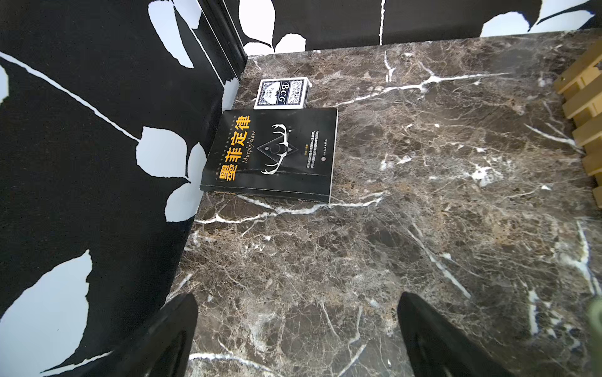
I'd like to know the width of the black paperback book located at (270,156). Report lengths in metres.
0.14 m
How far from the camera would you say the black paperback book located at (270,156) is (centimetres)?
33 cm
